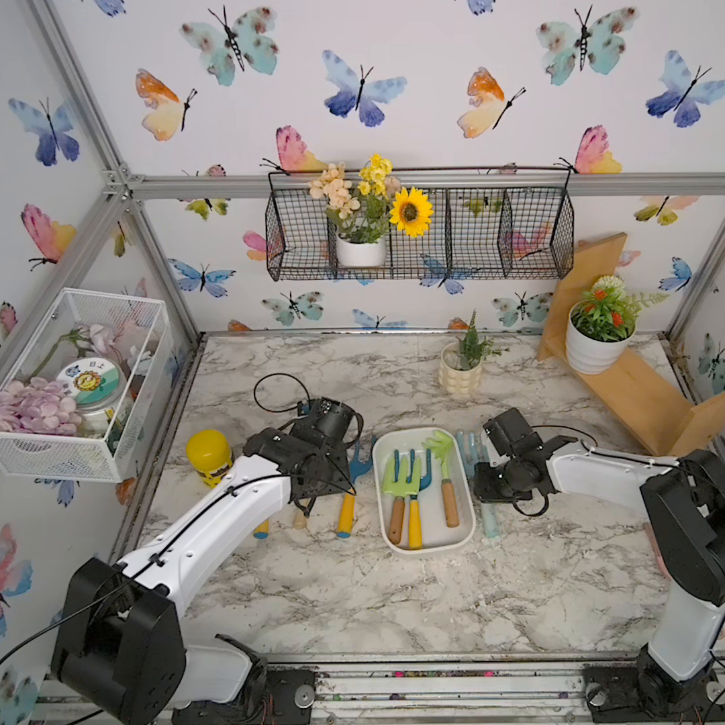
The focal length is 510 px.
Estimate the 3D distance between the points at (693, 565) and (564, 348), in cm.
62.1
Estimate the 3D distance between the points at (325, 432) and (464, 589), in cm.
40.0
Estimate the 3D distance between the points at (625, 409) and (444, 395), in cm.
37.4
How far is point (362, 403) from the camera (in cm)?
111.3
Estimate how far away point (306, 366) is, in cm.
117.8
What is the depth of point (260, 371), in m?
1.167
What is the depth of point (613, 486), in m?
0.594
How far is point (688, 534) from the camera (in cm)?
49.1
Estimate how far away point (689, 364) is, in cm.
122.3
